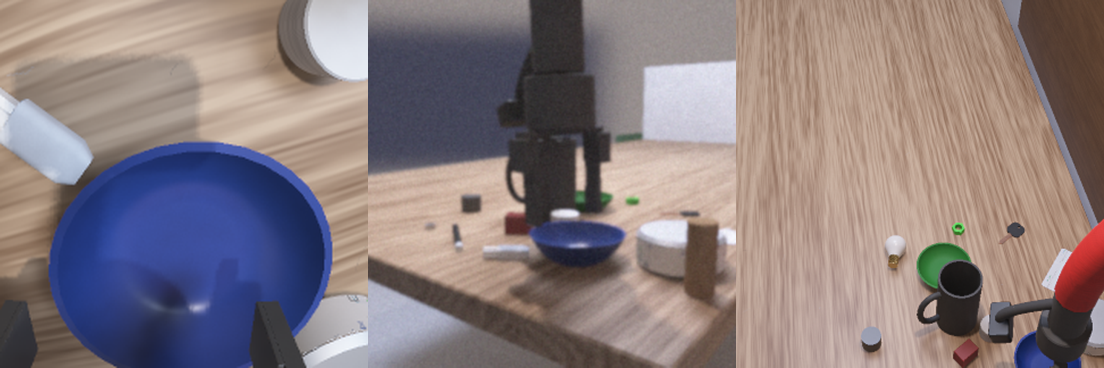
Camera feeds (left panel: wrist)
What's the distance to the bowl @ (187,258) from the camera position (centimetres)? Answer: 15.0 cm
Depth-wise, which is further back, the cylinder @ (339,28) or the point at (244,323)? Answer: the point at (244,323)
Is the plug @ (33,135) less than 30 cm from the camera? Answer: yes
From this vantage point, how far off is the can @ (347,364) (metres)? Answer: 0.139 m
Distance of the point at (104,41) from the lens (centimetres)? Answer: 12.3 cm
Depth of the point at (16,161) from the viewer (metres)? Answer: 0.135 m
